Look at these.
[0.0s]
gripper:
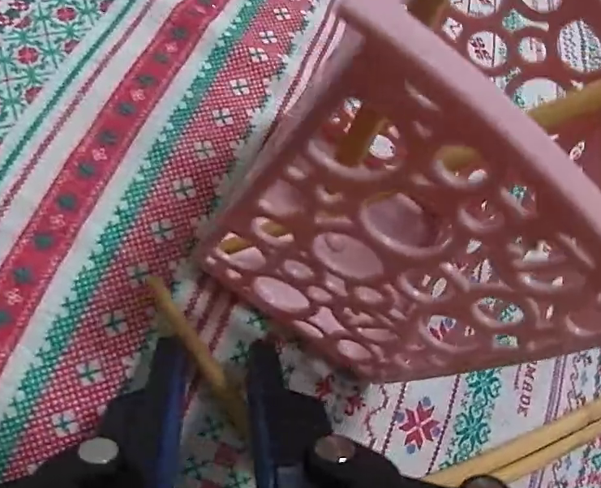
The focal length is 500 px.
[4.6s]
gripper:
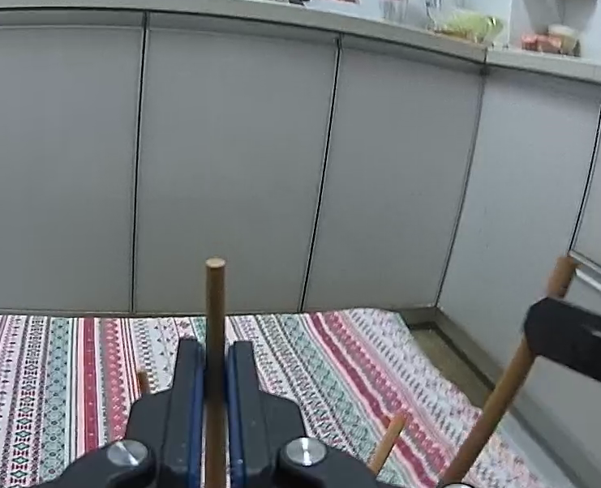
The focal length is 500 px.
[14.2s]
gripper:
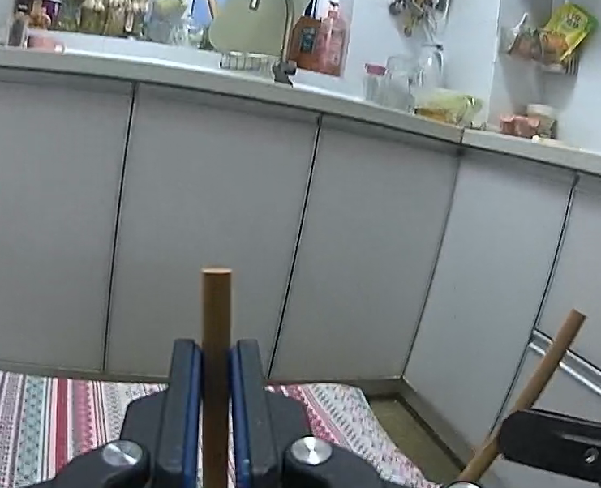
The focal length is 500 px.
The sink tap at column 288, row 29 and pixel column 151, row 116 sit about 24.8 inches from each other.
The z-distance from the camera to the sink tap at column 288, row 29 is 52.8 inches.
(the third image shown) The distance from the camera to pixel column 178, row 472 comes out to 2.8 inches.
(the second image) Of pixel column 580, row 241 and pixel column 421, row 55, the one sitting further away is pixel column 421, row 55.
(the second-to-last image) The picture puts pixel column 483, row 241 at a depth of 45.7 inches.
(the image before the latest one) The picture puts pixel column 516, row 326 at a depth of 41.0 inches.
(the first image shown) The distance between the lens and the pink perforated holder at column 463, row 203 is 3.2 inches.
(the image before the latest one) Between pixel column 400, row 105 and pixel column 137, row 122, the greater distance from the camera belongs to pixel column 400, row 105.
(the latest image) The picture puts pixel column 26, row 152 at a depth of 32.4 inches.
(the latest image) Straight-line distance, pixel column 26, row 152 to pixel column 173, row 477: 36.2 inches.
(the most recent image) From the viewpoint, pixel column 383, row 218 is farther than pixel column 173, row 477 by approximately 43.1 inches.
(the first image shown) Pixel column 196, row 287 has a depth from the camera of 5.6 inches.
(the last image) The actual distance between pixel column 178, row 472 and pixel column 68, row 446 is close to 19.2 inches.
